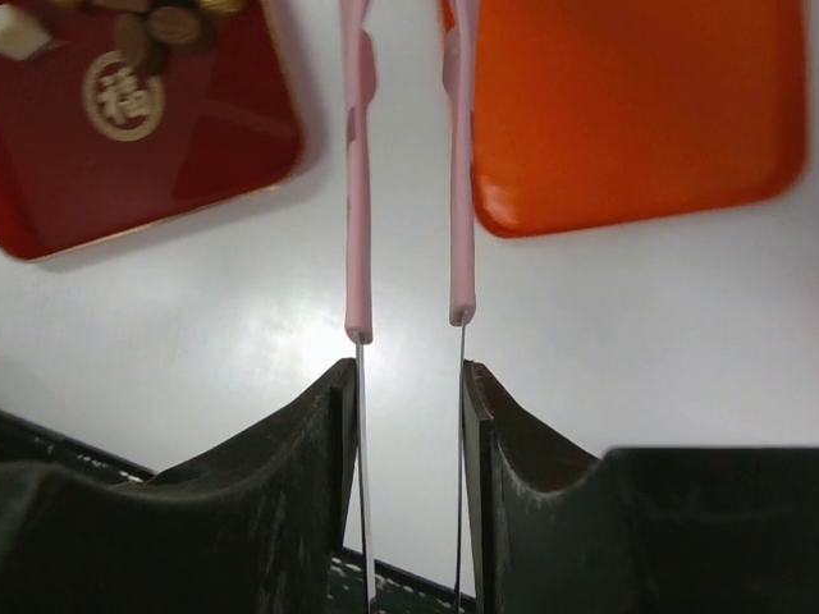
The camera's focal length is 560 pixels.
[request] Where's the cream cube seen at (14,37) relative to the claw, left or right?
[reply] Left
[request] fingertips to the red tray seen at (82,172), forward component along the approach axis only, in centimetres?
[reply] 22.6cm
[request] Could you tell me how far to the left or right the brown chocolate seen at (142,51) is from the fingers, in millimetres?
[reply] Left by 172mm
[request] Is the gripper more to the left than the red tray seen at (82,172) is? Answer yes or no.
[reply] No
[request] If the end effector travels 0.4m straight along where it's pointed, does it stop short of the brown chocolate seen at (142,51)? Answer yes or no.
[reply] No
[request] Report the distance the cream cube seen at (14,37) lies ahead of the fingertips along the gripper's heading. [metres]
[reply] 0.265m
